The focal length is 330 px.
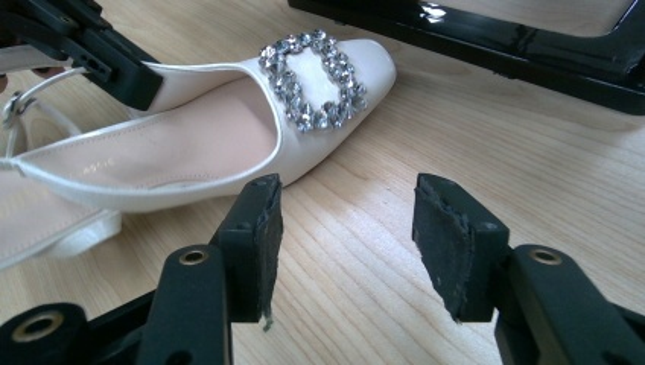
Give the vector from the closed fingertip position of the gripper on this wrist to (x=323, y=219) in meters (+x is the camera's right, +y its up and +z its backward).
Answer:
(-0.008, -0.011, -0.062)

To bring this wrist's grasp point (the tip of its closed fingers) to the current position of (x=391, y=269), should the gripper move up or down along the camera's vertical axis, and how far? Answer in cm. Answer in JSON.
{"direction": "down", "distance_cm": 3.2}

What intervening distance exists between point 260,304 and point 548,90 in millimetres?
189

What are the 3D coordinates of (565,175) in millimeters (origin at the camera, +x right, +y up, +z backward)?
(114, 4, -153)

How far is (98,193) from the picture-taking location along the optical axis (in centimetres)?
14.6

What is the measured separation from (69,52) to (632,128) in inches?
10.79

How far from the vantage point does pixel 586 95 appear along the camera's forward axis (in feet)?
0.55

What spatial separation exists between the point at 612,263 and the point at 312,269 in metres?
0.12

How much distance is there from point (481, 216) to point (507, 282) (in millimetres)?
15

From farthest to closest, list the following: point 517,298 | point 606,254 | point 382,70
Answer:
point 382,70 > point 606,254 > point 517,298

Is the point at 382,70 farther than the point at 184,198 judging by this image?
Yes

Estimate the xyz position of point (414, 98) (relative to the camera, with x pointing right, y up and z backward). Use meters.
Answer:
(0.057, 0.052, -0.200)

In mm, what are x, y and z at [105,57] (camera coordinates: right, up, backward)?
(-108, 63, -164)

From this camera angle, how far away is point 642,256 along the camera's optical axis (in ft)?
0.42

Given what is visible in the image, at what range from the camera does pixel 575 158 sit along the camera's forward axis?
0.16m

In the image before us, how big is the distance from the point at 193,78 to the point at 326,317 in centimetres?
13.9

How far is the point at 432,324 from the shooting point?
13.7cm

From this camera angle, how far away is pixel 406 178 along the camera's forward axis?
0.17 meters

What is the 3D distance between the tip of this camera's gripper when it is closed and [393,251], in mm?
56

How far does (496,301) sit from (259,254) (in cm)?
5.4

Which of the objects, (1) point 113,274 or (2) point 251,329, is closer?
(2) point 251,329

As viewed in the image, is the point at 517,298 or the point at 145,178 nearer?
the point at 517,298

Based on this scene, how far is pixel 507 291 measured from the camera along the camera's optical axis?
71 mm

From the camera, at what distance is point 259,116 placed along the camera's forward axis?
186 millimetres

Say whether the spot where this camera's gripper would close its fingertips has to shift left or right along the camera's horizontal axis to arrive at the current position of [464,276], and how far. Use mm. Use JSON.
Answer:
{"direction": "right", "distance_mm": 24}

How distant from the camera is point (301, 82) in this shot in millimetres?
163

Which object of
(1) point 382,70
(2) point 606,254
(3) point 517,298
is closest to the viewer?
(3) point 517,298
